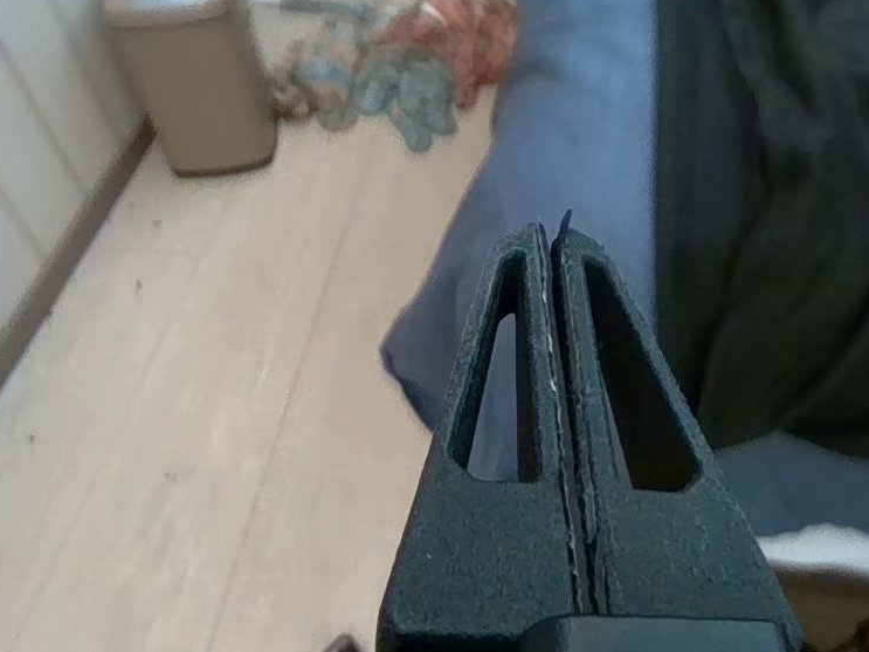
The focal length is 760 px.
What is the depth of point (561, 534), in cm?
7.8
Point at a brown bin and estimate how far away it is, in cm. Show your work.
Position in the image: (191, 48)
Edges: (138, 84), (257, 49)
Apparent span = √((257 - 138)² + (84 - 49)²) = 124 px
True span ≈ 18.5 cm
Depth = focal length · true span / apparent span = 760 · 18.5 / 124 = 113.4 cm
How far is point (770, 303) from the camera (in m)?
0.359
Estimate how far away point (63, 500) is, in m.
0.957
